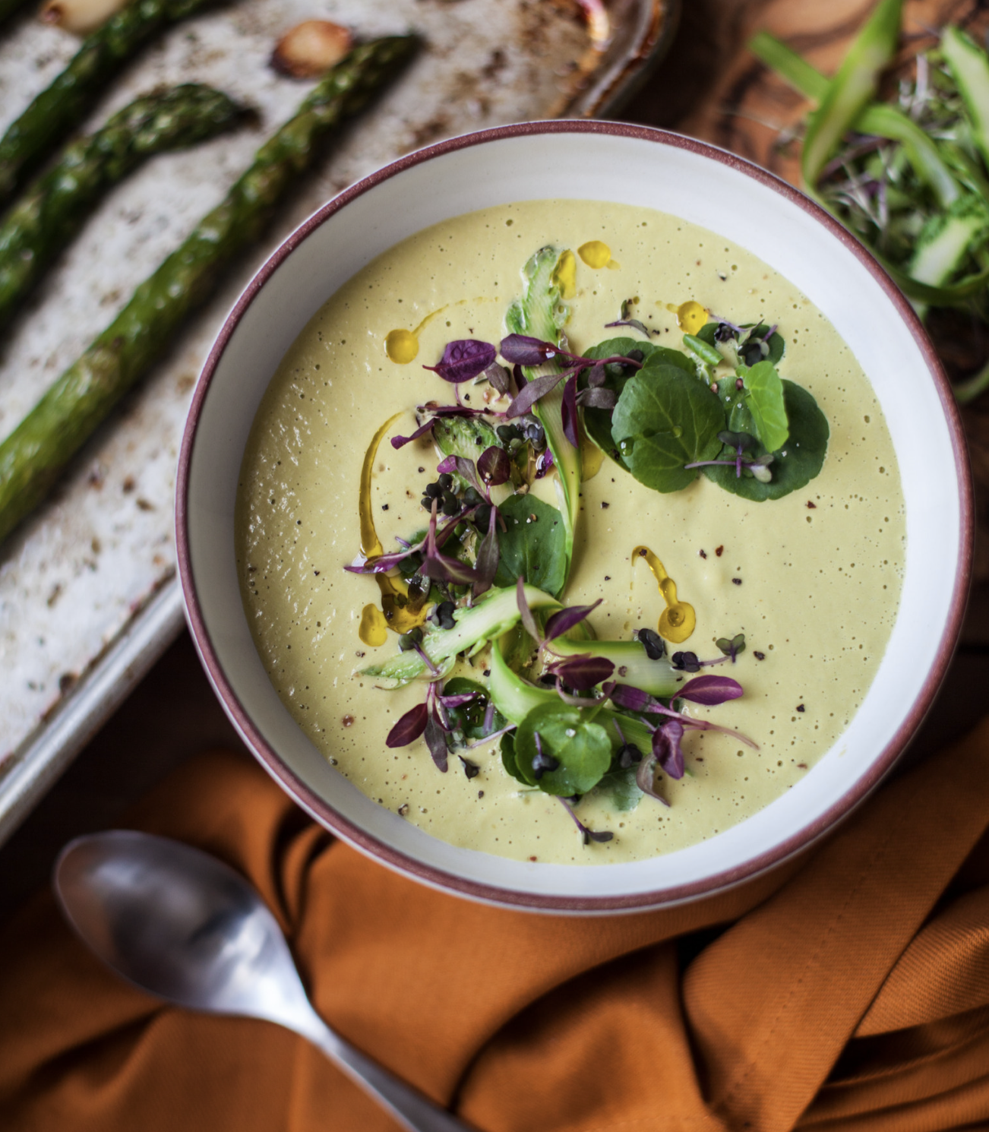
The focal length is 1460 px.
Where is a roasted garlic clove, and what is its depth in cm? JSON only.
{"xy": [310, 49], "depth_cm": 37.5}
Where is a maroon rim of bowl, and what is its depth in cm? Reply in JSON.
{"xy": [492, 890], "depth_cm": 29.2}
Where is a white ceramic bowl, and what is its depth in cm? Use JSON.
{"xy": [630, 184], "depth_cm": 31.1}
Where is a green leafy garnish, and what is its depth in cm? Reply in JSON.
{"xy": [665, 425], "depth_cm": 29.4}
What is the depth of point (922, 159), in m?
0.35
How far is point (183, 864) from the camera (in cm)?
36.7
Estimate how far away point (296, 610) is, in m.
0.31
